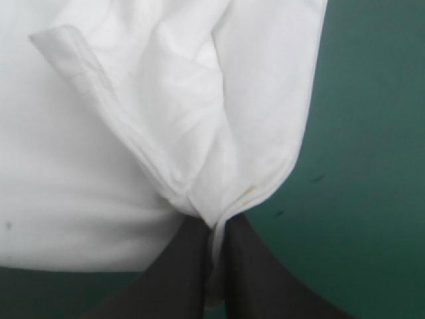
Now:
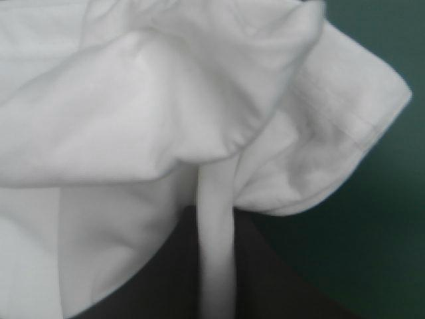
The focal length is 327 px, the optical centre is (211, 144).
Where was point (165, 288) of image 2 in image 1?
on the gripper
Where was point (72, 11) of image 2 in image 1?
out of view
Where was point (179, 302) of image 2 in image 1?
on the gripper
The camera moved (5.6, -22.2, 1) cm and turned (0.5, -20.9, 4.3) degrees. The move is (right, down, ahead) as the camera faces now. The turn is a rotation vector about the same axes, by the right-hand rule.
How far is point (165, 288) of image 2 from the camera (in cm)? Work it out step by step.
Same point in image 1: it moves with the camera, so can't triangulate
Depth: about 7.0 cm
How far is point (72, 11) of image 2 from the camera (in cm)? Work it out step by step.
Same point in image 1: out of view, so can't triangulate
Depth: about 13.1 cm
